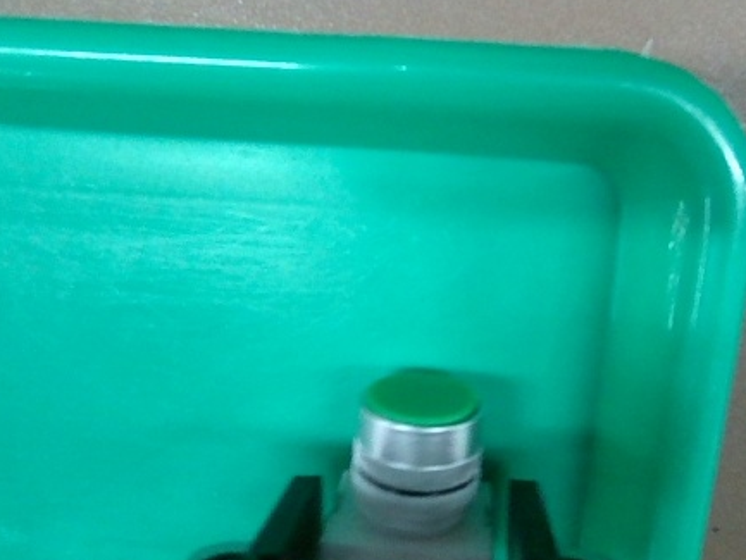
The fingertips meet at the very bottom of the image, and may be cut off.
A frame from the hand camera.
Which side would I find the green tray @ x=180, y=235 on relative to my fingers, left or right? Answer: I'd say left.
How far are the gripper fingertips from the green button? Round it. Answer: It's 4 cm.
From the camera's perspective on the wrist, up or down to point at the green tray? Answer: Up, toward the green tray.
